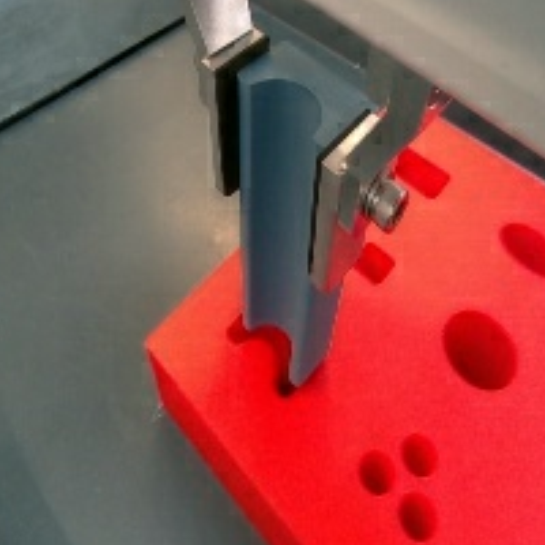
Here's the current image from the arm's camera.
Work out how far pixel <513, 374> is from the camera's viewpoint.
About 205 mm
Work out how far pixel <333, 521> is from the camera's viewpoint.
About 167 mm
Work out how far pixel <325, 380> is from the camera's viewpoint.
About 199 mm
